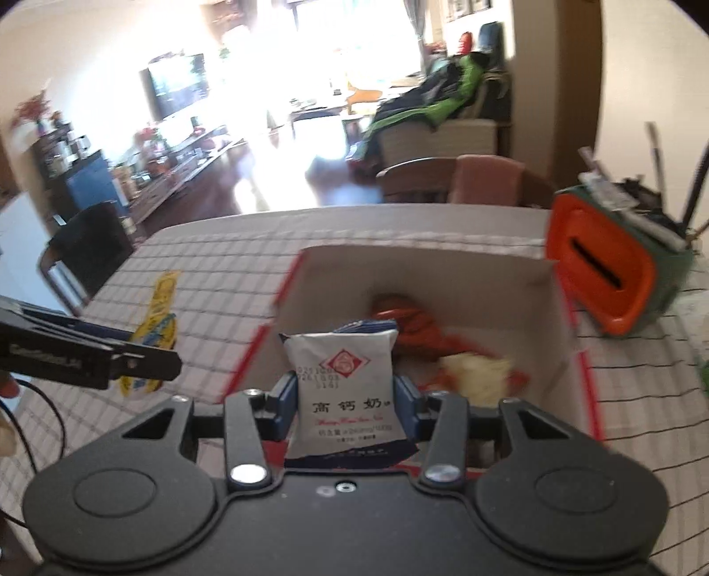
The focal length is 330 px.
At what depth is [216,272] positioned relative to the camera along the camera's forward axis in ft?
1.776

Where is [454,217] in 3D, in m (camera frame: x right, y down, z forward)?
(0.193, -0.155, 0.565)

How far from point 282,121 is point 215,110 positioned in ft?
3.334

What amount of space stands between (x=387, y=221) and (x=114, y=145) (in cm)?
302.9

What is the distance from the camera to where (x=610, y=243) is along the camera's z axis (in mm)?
281

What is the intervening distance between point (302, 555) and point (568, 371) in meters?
0.269

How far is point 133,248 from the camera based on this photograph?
1.199 m

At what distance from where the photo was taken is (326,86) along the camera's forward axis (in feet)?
12.080

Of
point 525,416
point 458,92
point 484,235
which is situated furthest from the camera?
point 458,92

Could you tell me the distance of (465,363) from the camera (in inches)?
10.47

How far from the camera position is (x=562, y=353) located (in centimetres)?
24.7

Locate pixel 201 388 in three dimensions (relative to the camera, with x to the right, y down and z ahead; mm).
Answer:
(-180, 105, 369)

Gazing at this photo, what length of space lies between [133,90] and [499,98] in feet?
10.614

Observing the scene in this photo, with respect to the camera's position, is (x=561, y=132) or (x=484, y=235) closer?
(x=484, y=235)

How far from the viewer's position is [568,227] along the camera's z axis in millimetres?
348

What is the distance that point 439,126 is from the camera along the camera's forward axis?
1591mm

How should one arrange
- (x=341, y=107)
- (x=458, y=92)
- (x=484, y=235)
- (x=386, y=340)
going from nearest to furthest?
(x=386, y=340) < (x=484, y=235) < (x=458, y=92) < (x=341, y=107)

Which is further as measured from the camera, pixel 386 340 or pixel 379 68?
pixel 379 68

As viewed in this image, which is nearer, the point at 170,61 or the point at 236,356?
the point at 236,356

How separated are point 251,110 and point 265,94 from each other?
0.306m

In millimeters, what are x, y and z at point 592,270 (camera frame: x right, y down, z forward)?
(298, -39, 320)

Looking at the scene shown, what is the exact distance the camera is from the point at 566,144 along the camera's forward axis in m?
1.633

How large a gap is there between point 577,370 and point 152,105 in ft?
12.671
